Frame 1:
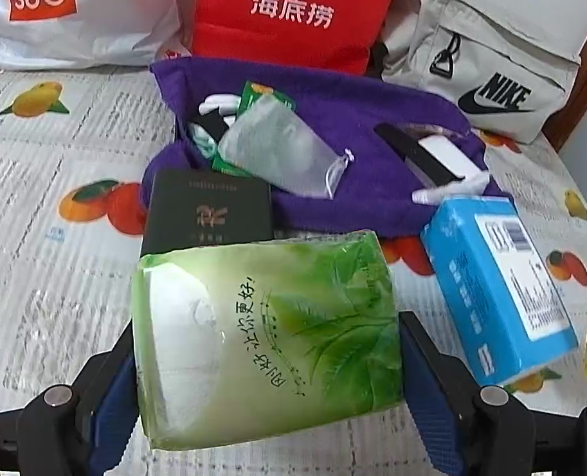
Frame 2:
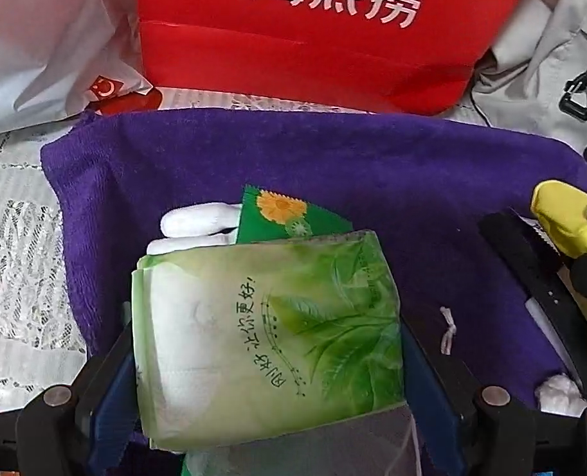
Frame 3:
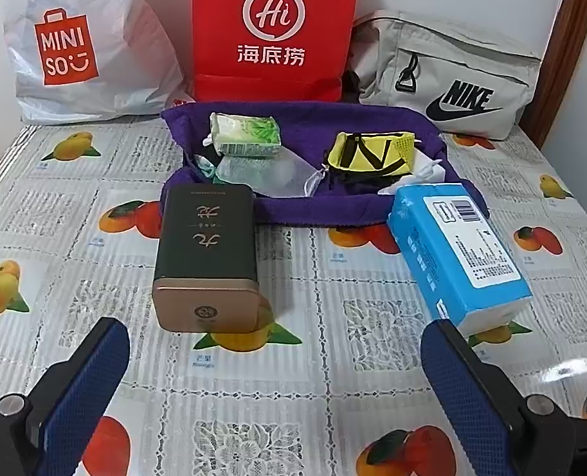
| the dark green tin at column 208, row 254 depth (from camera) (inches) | 12 |
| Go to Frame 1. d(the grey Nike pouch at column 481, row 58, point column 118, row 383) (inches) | 21 |
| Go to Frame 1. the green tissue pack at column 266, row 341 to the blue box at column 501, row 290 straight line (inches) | 9 |
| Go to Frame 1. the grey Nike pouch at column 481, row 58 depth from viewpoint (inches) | 18 |
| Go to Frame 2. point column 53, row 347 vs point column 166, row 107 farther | point column 166, row 107 |
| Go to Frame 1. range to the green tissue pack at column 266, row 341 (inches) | 4 |
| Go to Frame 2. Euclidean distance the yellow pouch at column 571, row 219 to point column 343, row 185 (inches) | 5 |
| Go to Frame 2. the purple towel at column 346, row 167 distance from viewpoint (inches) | 9 |
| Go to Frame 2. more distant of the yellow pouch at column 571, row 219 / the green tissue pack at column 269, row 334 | yellow pouch |
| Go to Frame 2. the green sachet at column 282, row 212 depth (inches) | 7 |
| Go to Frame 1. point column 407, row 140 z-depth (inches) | 16 |
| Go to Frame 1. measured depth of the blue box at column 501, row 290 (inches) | 10 |
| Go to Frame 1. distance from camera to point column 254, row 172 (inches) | 12 |
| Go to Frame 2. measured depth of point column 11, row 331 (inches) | 6 |
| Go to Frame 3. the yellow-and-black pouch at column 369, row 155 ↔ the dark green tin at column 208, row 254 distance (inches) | 10 |
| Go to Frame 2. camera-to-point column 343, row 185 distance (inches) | 9 |
